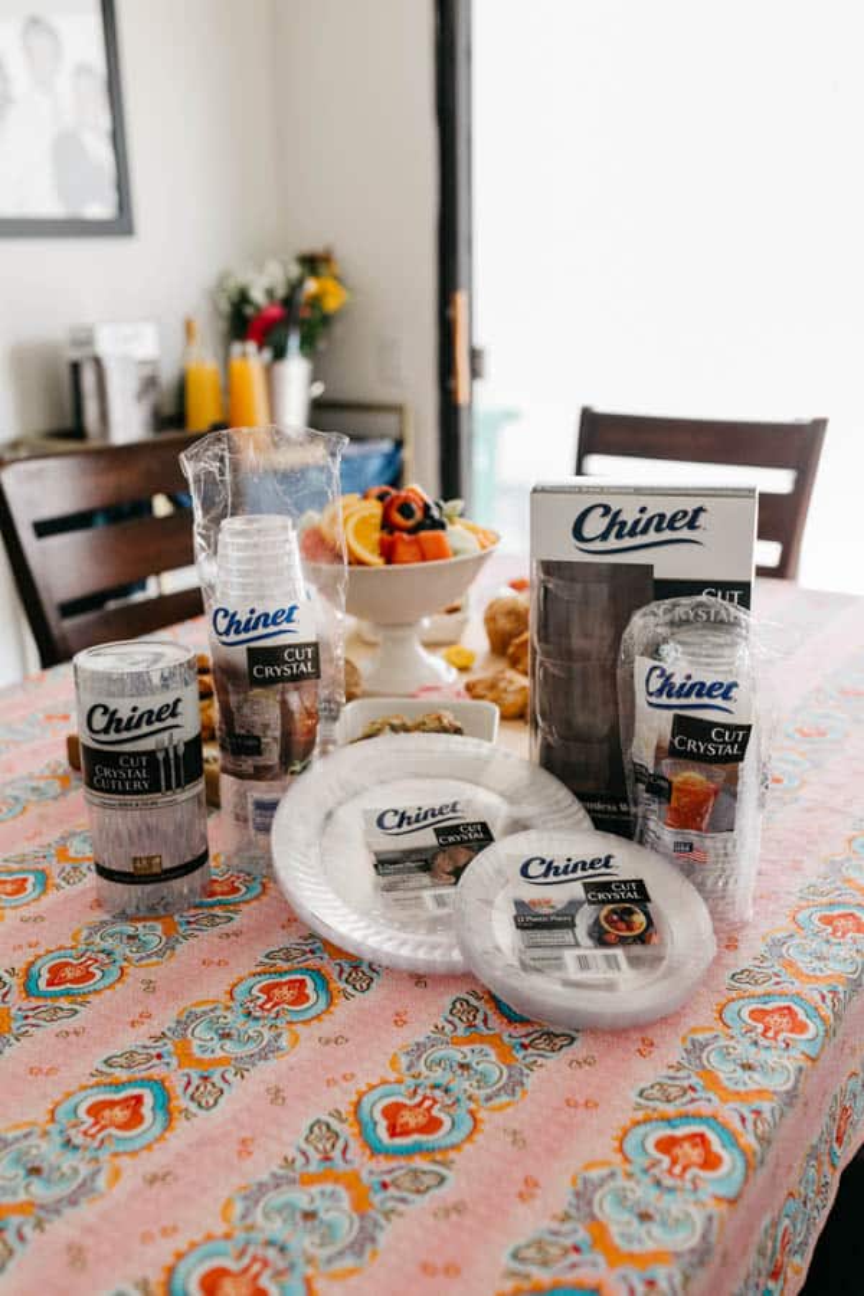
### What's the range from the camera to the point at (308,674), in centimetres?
Approximately 138.4 cm

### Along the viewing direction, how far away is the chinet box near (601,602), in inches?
Approximately 55.6 in

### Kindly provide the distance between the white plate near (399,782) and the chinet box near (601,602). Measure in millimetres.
Approximately 229 mm

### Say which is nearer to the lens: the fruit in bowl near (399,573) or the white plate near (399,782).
The white plate

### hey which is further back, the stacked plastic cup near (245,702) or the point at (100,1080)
The stacked plastic cup near (245,702)

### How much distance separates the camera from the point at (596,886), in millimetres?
Approximately 1296 mm

